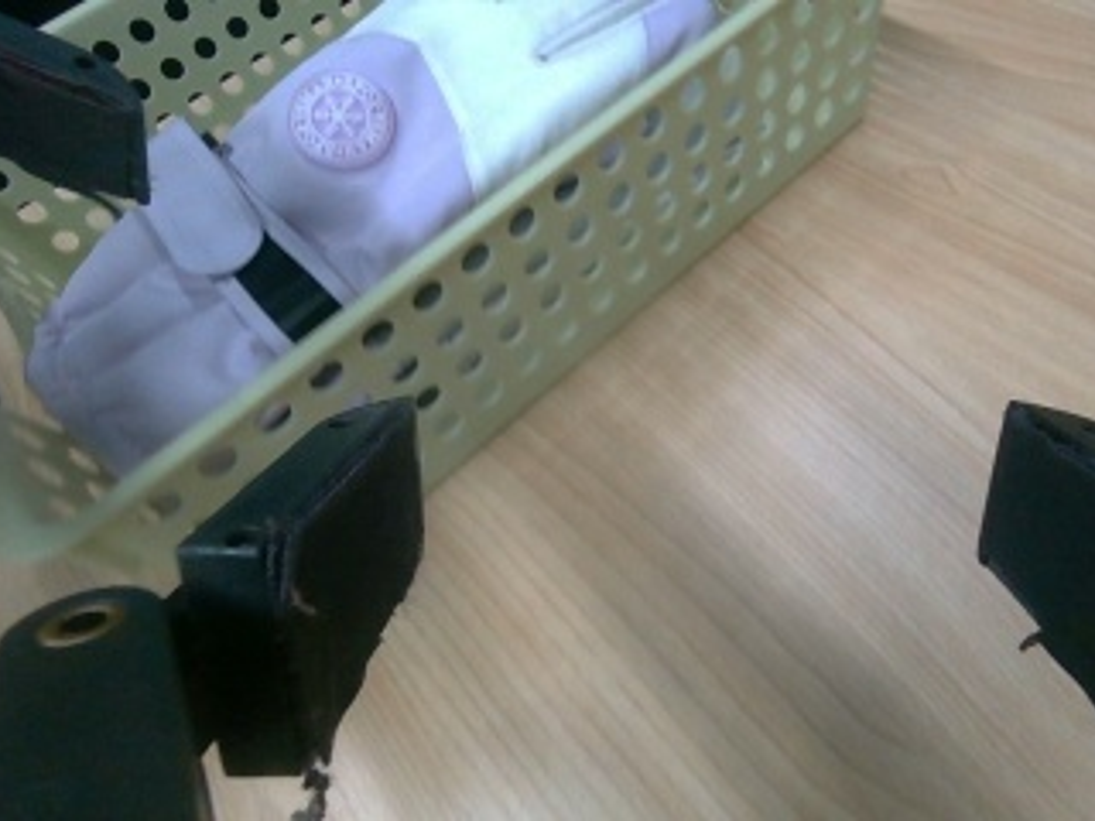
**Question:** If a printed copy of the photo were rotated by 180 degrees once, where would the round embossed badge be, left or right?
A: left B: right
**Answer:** B

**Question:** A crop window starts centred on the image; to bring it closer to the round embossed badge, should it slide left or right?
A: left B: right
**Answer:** A

